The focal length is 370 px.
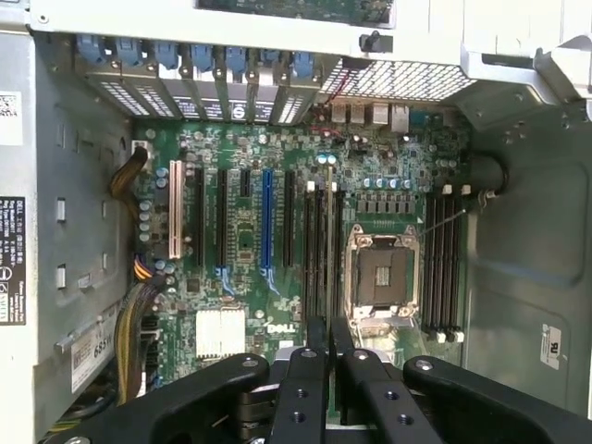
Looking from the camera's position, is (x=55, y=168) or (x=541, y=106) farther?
(x=541, y=106)

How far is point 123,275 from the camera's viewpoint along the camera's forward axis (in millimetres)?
318

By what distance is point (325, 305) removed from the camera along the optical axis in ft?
1.17

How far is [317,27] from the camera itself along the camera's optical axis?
0.640 feet

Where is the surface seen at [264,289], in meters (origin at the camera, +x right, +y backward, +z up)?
(-0.030, -0.349, -0.061)

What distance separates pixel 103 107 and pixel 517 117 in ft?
1.02

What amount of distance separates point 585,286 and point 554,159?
0.10 metres

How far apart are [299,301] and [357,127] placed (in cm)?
17.7

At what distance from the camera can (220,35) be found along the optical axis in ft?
0.61

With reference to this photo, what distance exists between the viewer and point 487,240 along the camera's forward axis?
353 millimetres

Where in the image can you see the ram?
(330, 240)

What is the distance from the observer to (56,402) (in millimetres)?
213

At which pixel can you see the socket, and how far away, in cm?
(380,278), 36.4 cm

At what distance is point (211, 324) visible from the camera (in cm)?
33.8

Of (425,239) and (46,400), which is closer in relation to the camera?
(46,400)

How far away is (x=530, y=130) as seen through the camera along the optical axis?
296mm

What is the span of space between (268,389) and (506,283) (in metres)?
0.30

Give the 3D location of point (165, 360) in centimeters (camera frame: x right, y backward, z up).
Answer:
(-12.1, -33.8, -12.5)

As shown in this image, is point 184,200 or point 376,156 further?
point 376,156
